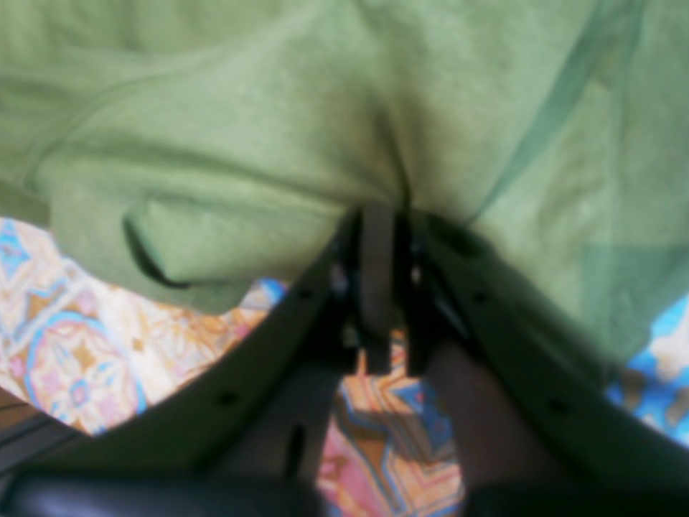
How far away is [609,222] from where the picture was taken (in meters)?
0.10

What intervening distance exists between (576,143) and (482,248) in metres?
0.04

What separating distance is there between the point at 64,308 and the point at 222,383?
20.5 cm

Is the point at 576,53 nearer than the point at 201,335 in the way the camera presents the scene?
Yes

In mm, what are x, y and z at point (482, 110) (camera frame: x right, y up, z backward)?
(39, 41, -105)

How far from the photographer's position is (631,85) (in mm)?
94

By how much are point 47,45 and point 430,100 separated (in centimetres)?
17.5

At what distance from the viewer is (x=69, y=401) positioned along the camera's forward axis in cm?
22.8

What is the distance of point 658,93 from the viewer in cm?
9.3

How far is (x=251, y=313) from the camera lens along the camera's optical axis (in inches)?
6.54

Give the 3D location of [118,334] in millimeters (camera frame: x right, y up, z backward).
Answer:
(-112, -38, -210)

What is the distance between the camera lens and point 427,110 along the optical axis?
11.2 centimetres

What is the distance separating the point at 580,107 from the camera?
0.324 feet

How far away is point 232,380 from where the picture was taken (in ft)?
0.21

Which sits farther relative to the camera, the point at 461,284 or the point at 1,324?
the point at 1,324

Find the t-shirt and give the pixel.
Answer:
(252,108)

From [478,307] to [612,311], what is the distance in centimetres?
5.7

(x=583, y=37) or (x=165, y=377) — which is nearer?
(x=583, y=37)
